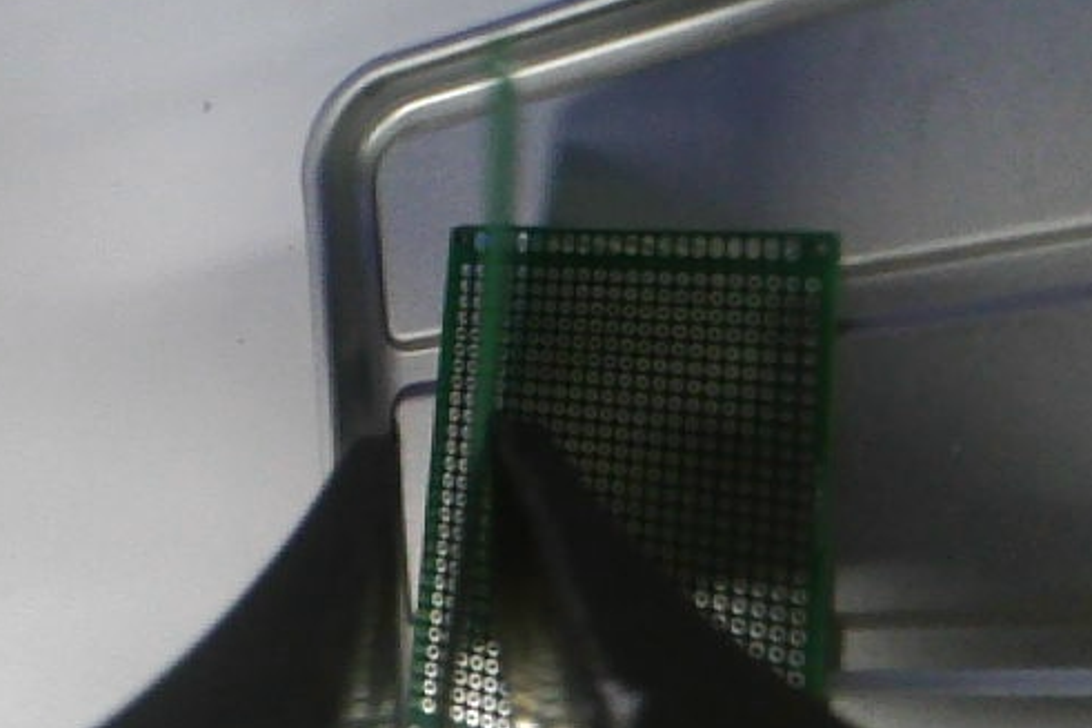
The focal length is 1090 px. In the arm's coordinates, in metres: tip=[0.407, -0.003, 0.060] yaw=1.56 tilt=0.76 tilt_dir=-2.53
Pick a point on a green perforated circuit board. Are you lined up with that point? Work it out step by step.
Green perforated circuit board: pixel (670, 355)
Going straight down, the gripper lands at: (620, 502)
Gap right in the image ~ 0.010 m
Gap up in the image ~ 0.021 m
Image right, in the arm's axes = (cos(yaw), sin(yaw)) = (cos(1.56), sin(1.56)) = (0.011, 1.000)
Image up, in the arm's axes = (-sin(yaw), cos(yaw)) = (-1.000, 0.011)
Move = gap right * image right + gap up * image up = 0.010 * (0.011, 1.000) + 0.021 * (-1.000, 0.011) = (-0.021, 0.010) m
Goal = tip + move = (0.407, -0.003) + (-0.021, 0.010) = (0.386, 0.007) m
Distance to move = sqrt((-0.021)**2 + 0.010**2) = 0.023 m
Lined up (within 0.02 m)? 0.023 >= 0.02, so no
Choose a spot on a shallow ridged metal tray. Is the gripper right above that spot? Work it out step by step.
Shallow ridged metal tray: pixel (904, 72)
Going straight down, the gripper lands at: (620, 502)
Gap right in the image ~ 0.044 m
Gap up in the image ~ 0.056 m
Image right, in the arm's axes = (cos(yaw), sin(yaw)) = (cos(1.56), sin(1.56)) = (0.011, 1.000)
Image up, in the arm's axes = (-sin(yaw), cos(yaw)) = (-1.000, 0.011)
Move = gap right * image right + gap up * image up = 0.044 * (0.011, 1.000) + 0.056 * (-1.000, 0.011) = (-0.056, 0.045) m
Goal = tip + move = (0.407, -0.003) + (-0.056, 0.045) = (0.351, 0.042) m
Distance to move = sqrt((-0.056)**2 + 0.045**2) = 0.072 m
Lined up (within 0.02 m)? 0.072 >= 0.02, so no
